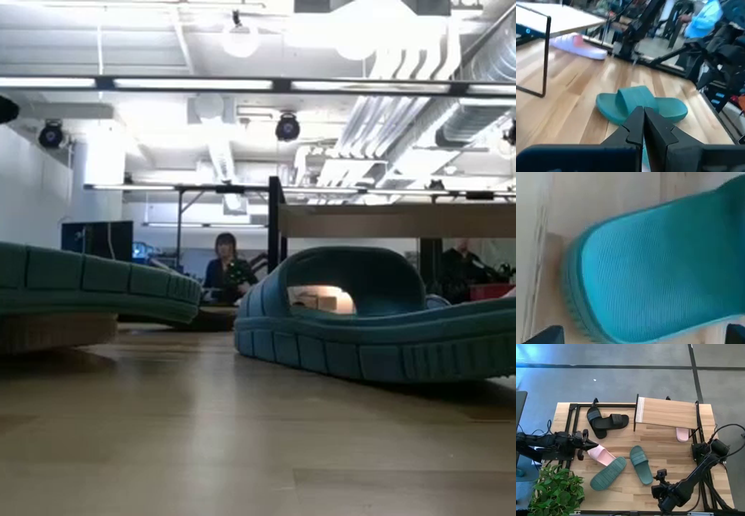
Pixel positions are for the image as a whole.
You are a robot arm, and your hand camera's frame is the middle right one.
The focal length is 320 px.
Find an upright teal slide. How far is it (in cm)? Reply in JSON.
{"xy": [692, 264], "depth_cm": 21.8}
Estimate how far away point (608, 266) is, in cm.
18.8
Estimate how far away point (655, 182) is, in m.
0.24
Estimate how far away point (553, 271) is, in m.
0.20
